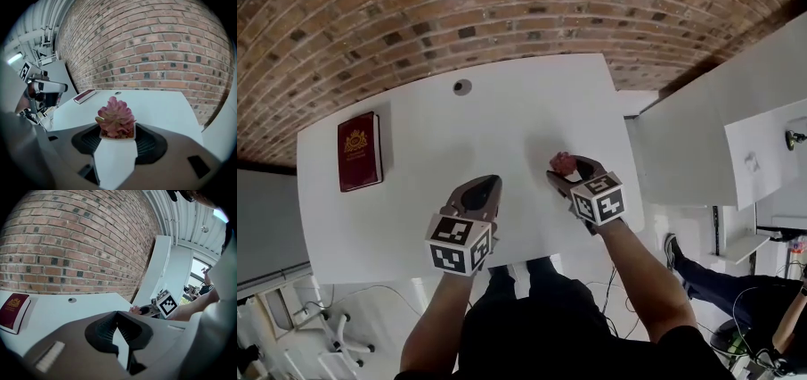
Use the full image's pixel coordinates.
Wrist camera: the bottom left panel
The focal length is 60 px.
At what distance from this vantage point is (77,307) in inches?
11.17

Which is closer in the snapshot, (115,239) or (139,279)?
(115,239)

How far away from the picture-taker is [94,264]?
1.271 ft

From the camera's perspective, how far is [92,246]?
0.325 meters

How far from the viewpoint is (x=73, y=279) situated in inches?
13.04

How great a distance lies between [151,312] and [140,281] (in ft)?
3.173

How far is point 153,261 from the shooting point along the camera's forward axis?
821 millimetres

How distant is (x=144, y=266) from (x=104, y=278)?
805 millimetres

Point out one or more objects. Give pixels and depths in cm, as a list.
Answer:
- flower (134,309): 22.7 cm

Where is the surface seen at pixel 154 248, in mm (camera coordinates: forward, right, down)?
(788, 663, -649)

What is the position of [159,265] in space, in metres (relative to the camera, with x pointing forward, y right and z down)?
(0.753, 0.676, -0.303)

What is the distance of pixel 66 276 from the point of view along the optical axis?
0.961 feet

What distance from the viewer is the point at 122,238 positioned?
0.436 meters

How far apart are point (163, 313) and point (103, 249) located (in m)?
0.504

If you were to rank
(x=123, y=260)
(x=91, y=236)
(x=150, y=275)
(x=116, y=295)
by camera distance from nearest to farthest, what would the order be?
1. (x=91, y=236)
2. (x=123, y=260)
3. (x=116, y=295)
4. (x=150, y=275)

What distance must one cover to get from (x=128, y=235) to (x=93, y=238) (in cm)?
35.4

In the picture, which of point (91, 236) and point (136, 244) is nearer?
point (91, 236)

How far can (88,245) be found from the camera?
0.997 feet
